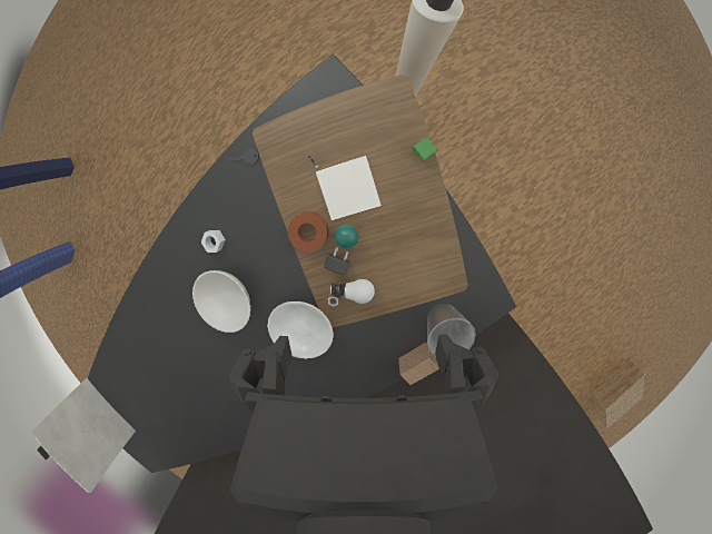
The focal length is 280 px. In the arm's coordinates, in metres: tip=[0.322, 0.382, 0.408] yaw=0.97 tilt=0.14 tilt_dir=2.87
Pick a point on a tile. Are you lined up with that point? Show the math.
Tile: at (348, 188)
Spot straight below the gripper: (370, 235)
Error right in the picture ≈ -0.035 m
Error up in the picture ≈ 0.079 m
Picture right, in the arm's axes = (cos(yaw), sin(yaw)) = (cos(0.97), sin(0.97)) = (0.565, 0.825)
Picture up, in the arm's axes = (-sin(yaw), cos(yaw)) = (-0.825, 0.565)
Move = error right · picture right + error up · picture up = -0.035 · (0.565, 0.825) + 0.079 · (-0.825, 0.565) = (-0.085, 0.016) m
Target = tip + move = (0.322, 0.382) + (-0.085, 0.016) = (0.237, 0.398) m
Distance to move = √((-0.085)² + 0.016²) = 0.086 m
Lined up (within 0.02 m)? 0.086 ≥ 0.02, so no
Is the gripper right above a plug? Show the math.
Plug: at (337, 263)
Spot straight below the gripper: (370, 235)
Error right in the picture ≈ -0.055 m
Error up in the picture ≈ -0.044 m
Picture right, in the arm's axes = (cos(yaw), sin(yaw)) = (cos(0.97), sin(0.97)) = (0.565, 0.825)
Picture up, in the arm's axes = (-sin(yaw), cos(yaw)) = (-0.825, 0.565)
Move = error right · picture right + error up · picture up = -0.055 · (0.565, 0.825) + (-0.044) · (-0.825, 0.565) = (0.005, -0.070) m
Target = tip + move = (0.322, 0.382) + (0.005, -0.070) = (0.327, 0.312) m
Distance to move = √(0.005² + (-0.070)²) = 0.070 m
Lined up (within 0.02 m)? 0.070 ≥ 0.02, so no
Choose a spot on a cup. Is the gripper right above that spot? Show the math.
Cup: at (451, 327)
Spot straight below the gripper: (370, 235)
Error right in the picture ≈ 0.157 m
Error up in the picture ≈ -0.177 m
Picture right, in the arm's axes = (cos(yaw), sin(yaw)) = (cos(0.97), sin(0.97)) = (0.565, 0.825)
Picture up, in the arm's axes = (-sin(yaw), cos(yaw)) = (-0.825, 0.565)
Move = error right · picture right + error up · picture up = 0.157 · (0.565, 0.825) + (-0.177) · (-0.825, 0.565) = (0.235, 0.030) m
Target = tip + move = (0.322, 0.382) + (0.235, 0.030) = (0.557, 0.412) m
Distance to move = √(0.235² + 0.030²) = 0.237 m
Lined up (within 0.02 m)? 0.237 ≥ 0.02, so no
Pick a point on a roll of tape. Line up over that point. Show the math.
Roll of tape: at (300, 239)
Spot straight below the gripper: (370, 235)
Error right in the picture ≈ -0.116 m
Error up in the picture ≈ -0.003 m
Picture right, in the arm's axes = (cos(yaw), sin(yaw)) = (cos(0.97), sin(0.97)) = (0.565, 0.825)
Picture up, in the arm's axes = (-sin(yaw), cos(yaw)) = (-0.825, 0.565)
Move = error right · picture right + error up · picture up = -0.116 · (0.565, 0.825) + (-0.003) · (-0.825, 0.565) = (-0.063, -0.097) m
Target = tip + move = (0.322, 0.382) + (-0.063, -0.097) = (0.259, 0.285) m
Distance to move = √((-0.063)² + (-0.097)²) = 0.116 m
Lined up before the move (within 0.02 m)? 0.116 ≥ 0.02, so no
